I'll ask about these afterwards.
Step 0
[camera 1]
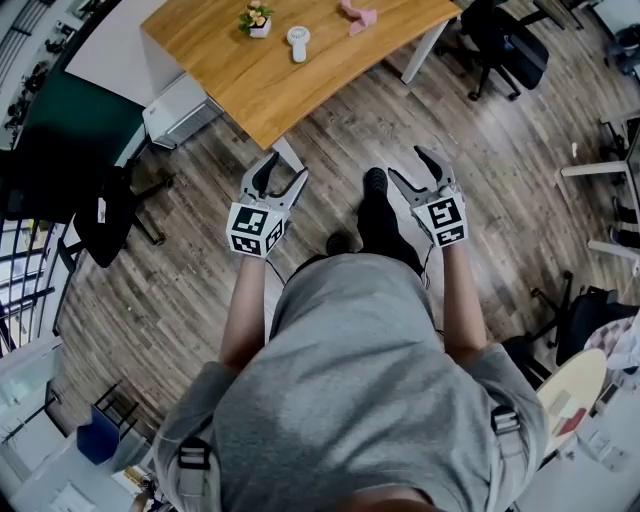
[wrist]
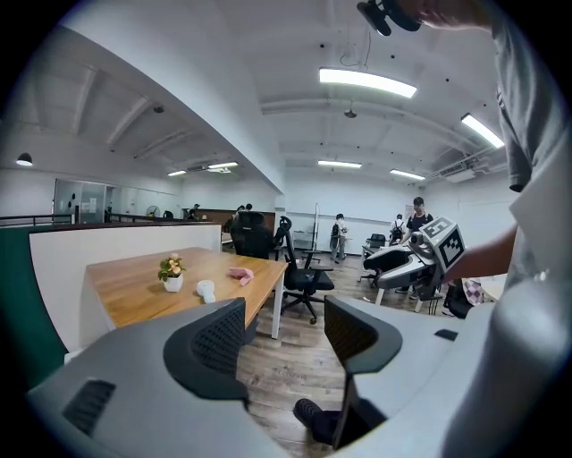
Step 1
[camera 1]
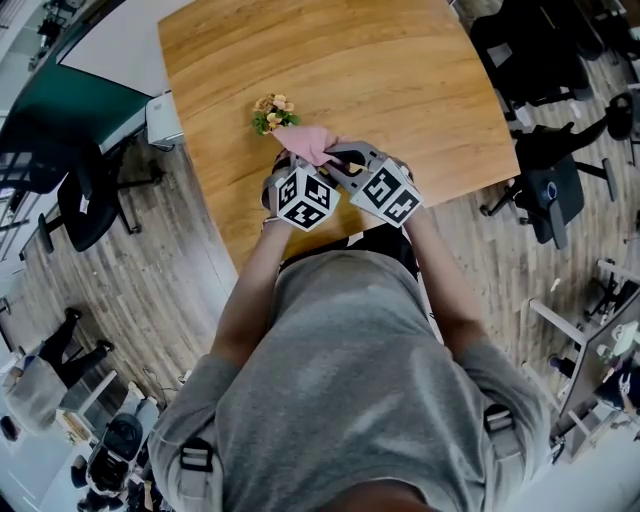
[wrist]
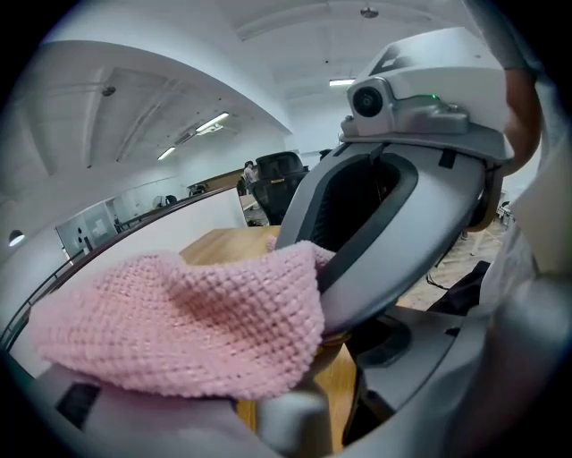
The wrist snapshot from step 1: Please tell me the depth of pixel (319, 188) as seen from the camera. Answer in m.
0.09 metres

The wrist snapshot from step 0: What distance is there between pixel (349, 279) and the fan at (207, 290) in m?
2.98 metres

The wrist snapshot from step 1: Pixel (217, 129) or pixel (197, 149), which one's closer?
Pixel (217, 129)

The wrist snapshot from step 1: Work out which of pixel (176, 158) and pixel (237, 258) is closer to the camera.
Pixel (237, 258)

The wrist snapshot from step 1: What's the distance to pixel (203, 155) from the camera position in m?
4.44 metres

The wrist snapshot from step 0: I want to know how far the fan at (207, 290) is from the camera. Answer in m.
0.47 metres

